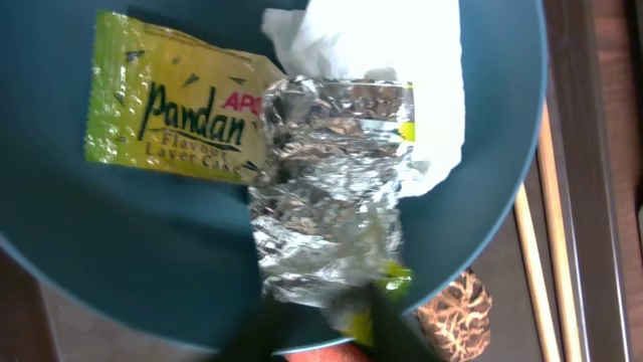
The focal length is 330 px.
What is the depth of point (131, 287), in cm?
10.3
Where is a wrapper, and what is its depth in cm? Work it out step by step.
Pixel: (177, 86)
Edge pixels: (169, 171), (191, 37)
Size in the image = sqrt((191 - 169)^2 + (171 - 37)^2) = 136 px
Real size ≈ 5.3 cm
Depth = focal length * real size / size in the image = 330 * 5.3 / 136 = 12.9 cm
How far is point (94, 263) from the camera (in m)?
0.102
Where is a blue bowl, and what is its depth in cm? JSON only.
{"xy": [133, 235], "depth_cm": 12.2}
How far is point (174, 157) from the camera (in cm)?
12.6
